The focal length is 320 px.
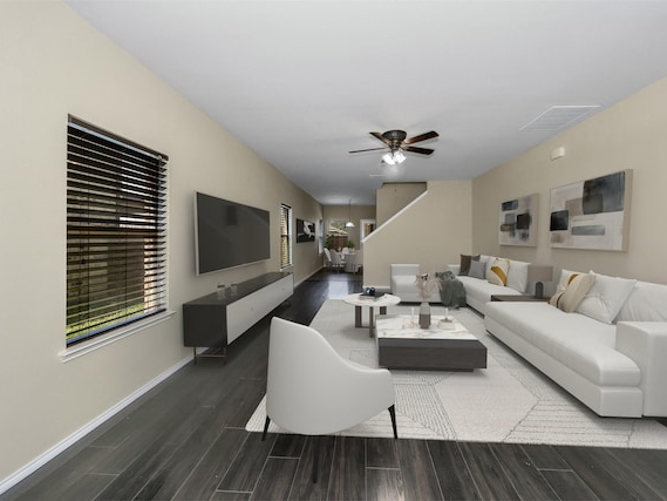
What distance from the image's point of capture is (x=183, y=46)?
2.44 meters

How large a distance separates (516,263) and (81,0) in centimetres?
565

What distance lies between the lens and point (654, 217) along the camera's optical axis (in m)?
2.90

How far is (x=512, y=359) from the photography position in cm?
324

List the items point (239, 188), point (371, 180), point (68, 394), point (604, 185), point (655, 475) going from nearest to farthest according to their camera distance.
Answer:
point (655, 475)
point (68, 394)
point (604, 185)
point (239, 188)
point (371, 180)

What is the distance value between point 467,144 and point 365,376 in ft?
14.0

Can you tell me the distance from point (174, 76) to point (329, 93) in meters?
1.39

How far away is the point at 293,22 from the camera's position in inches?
84.0

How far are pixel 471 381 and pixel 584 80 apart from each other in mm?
2927

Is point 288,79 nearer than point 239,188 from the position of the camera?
Yes

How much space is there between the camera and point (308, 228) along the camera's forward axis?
9861mm

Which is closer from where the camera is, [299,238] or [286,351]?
[286,351]

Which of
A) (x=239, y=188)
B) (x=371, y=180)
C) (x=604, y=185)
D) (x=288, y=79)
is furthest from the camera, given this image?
(x=371, y=180)

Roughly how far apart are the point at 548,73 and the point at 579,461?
295cm

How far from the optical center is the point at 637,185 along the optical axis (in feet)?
10.1

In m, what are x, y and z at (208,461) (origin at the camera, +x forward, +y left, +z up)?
(1.90, 0.72, -1.23)

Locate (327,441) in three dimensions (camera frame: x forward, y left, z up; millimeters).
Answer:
(2060, 31, -1232)

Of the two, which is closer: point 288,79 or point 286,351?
point 286,351

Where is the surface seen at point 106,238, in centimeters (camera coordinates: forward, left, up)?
(243, 166, 9)

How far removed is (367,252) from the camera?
7.97 m

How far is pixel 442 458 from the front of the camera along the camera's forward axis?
1847 millimetres

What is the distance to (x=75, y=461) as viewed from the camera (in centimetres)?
194

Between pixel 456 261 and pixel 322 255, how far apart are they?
645 centimetres
